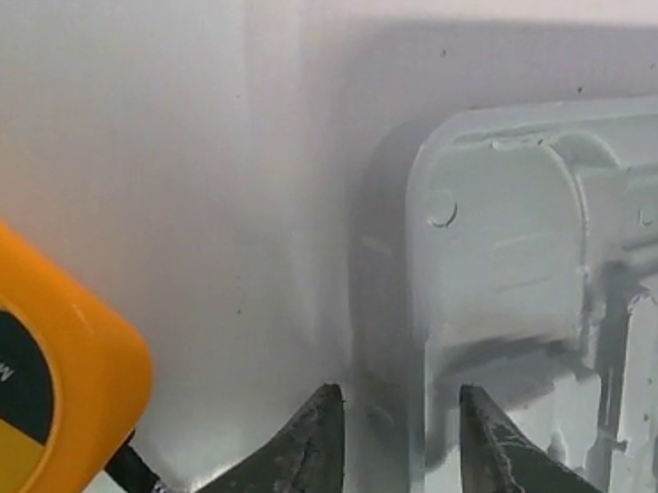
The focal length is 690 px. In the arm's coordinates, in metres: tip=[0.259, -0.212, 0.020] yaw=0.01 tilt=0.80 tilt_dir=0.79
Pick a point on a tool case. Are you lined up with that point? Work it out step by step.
Tool case: at (569, 258)
Spot straight below the gripper: (400, 404)
Gap right in the picture ~ 0.057 m
Gap up in the picture ~ 0.021 m
Picture right, in the arm's axes = (cos(yaw), sin(yaw)) = (cos(0.01), sin(0.01)) = (1.000, 0.010)
Picture up, in the arm's axes = (-sin(yaw), cos(yaw)) = (-0.010, 1.000)
Move = gap right * picture right + gap up * picture up = 0.057 * (1.000, 0.010) + 0.021 * (-0.010, 1.000) = (0.057, 0.022) m
Goal = tip + move = (0.259, -0.212) + (0.057, 0.022) = (0.316, -0.190) m
Distance to move = sqrt(0.057**2 + 0.022**2) = 0.061 m
Lined up (within 0.02 m)? 0.061 >= 0.02, so no
